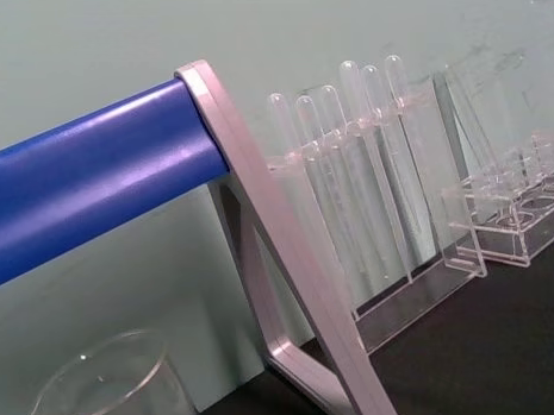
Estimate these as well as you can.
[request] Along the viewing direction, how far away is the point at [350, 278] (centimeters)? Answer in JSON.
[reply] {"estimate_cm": 54.6}
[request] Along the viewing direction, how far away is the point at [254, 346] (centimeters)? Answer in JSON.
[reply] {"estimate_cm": 51.6}
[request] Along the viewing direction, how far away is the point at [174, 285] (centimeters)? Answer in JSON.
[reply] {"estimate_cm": 47.4}
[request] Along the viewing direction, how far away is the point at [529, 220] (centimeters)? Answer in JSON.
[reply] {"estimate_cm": 58.2}
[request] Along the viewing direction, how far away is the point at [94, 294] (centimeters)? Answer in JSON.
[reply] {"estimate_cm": 43.9}
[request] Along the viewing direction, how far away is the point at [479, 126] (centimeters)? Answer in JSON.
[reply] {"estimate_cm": 63.9}
